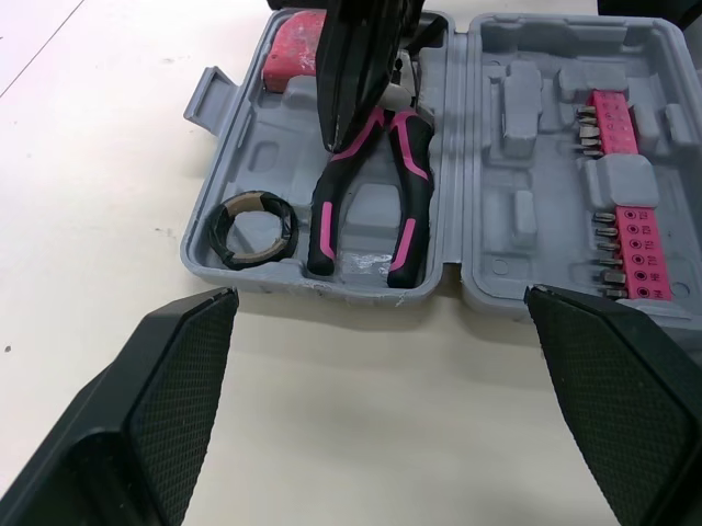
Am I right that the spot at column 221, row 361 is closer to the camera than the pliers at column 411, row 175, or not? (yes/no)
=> Yes.
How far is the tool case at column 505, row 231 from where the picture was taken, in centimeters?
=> Approximately 19.8 centimeters.
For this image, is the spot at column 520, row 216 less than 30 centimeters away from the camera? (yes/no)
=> Yes.
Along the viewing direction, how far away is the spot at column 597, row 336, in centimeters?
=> That's 7.4 centimeters.
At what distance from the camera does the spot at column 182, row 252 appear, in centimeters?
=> The camera is 20.5 centimeters from the spot at column 182, row 252.
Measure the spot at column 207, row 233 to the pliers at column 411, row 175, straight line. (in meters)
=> ~0.107 meters
